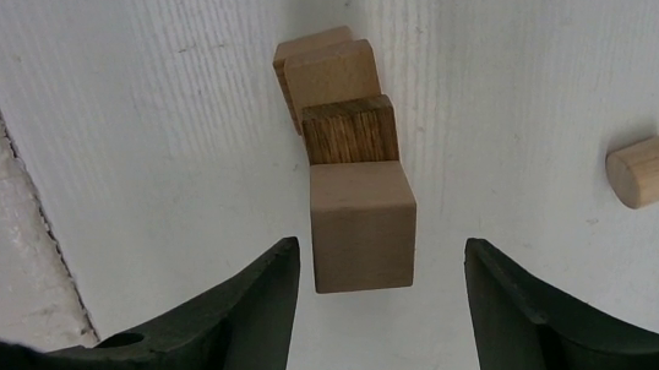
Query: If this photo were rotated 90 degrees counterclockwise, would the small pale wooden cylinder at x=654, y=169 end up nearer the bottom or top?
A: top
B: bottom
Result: A
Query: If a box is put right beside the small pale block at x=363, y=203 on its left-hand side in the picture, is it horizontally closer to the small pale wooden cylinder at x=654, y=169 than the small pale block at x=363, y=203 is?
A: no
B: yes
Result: A
